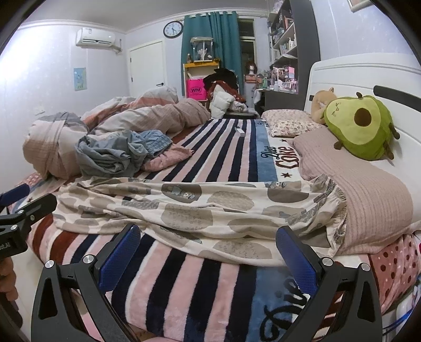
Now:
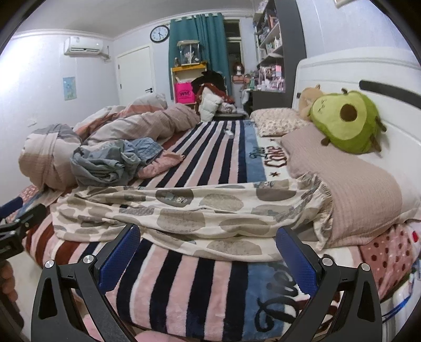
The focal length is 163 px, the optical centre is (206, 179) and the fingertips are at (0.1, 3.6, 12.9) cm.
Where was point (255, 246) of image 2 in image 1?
[266, 249]
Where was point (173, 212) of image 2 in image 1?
[179, 208]
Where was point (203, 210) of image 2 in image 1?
[211, 208]
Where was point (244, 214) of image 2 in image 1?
[254, 214]
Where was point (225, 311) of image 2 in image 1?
[228, 318]
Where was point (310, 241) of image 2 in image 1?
[322, 247]
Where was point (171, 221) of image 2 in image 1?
[176, 217]
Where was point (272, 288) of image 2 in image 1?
[281, 296]
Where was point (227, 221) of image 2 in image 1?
[236, 221]
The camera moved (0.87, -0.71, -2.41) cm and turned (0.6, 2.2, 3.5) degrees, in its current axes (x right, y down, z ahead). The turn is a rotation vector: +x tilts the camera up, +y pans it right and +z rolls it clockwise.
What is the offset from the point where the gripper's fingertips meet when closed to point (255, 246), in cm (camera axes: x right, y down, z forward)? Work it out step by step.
In image 1: (266, 249)
Lens distortion: too large to triangulate
Depth by eye: about 29.6 cm
Right of the camera: about 9.9 cm
Down from the camera: about 13.4 cm
Offset = (right, down, depth) - fingertips = (9.9, 13.4, 29.6) - (0.1, 3.6, 12.9) = (9.8, 9.8, 16.7) cm
If I closed now, would that point be between the fingertips? no
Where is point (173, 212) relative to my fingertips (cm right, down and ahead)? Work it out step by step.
In image 1: (179, 208)
Lens distortion: small
Without the rotation = (179, 208) rotated by (-0.6, -2.2, -3.5) degrees = (174, 212)
Parallax in x = 174 - 173 = 1 px, too small to triangulate
Depth by eye: about 36.7 cm
Right of the camera: about -7.6 cm
Down from the camera: about 7.8 cm
Offset = (right, down, depth) - fingertips = (-7.6, 7.8, 36.7) - (0.1, 3.6, 12.9) = (-7.7, 4.2, 23.8) cm
If I closed now, would that point be between the fingertips? no
